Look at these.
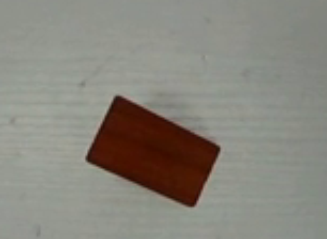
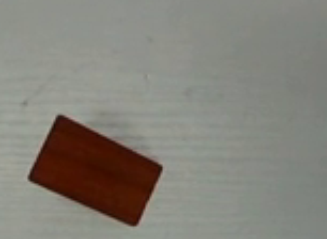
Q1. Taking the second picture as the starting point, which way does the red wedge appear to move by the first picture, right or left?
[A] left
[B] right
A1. B

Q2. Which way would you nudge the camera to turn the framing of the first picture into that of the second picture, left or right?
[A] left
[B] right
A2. B

